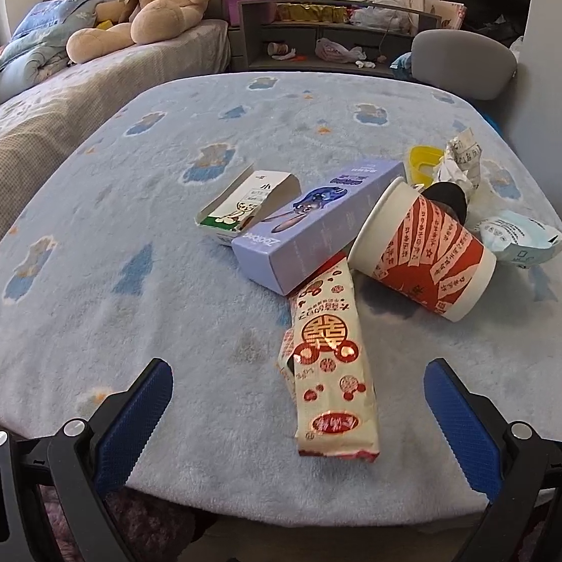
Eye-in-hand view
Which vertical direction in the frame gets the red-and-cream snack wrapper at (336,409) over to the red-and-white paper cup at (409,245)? up
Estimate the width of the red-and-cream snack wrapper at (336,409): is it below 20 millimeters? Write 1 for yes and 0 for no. 0
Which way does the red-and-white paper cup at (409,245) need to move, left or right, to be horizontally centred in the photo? left
